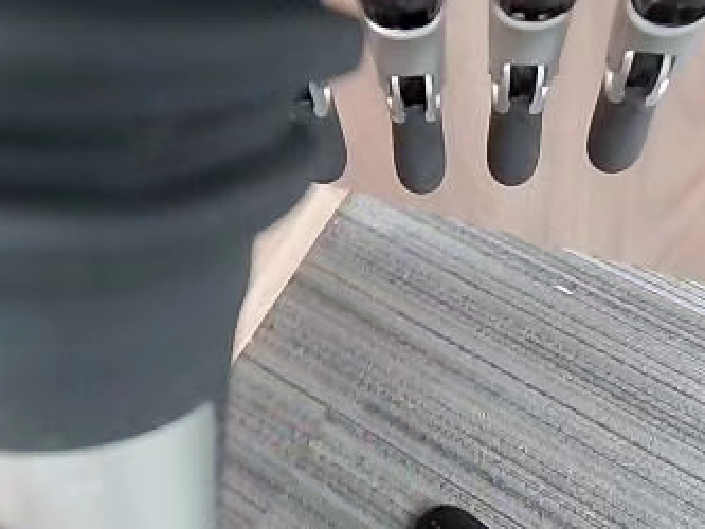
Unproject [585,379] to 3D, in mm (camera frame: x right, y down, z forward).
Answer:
(211, 104, 591)

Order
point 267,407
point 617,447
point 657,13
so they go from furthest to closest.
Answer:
point 267,407, point 617,447, point 657,13

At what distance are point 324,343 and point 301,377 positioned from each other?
0.041m

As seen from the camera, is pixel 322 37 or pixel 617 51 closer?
pixel 322 37

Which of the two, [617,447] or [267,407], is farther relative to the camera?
[267,407]

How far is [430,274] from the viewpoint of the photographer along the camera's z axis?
2.198 ft

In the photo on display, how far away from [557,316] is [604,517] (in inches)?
7.33

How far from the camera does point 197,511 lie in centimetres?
7.6

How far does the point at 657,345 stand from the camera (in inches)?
23.23

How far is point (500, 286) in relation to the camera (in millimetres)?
646

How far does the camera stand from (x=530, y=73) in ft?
0.522

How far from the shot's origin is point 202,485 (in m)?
0.075

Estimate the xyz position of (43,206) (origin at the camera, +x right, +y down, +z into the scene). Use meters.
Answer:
(-0.023, -0.004, 0.052)

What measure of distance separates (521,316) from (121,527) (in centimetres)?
59.0

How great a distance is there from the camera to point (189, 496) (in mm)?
74

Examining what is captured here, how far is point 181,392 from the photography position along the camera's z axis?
66 mm

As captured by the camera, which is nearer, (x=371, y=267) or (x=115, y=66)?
(x=115, y=66)

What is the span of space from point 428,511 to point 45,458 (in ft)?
1.801

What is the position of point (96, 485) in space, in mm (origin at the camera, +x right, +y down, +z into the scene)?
(-26, 22, 66)

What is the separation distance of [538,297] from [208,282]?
0.603 m

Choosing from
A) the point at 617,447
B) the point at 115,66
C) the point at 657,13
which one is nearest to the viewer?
the point at 115,66

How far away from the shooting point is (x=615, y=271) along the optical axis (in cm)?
62.7
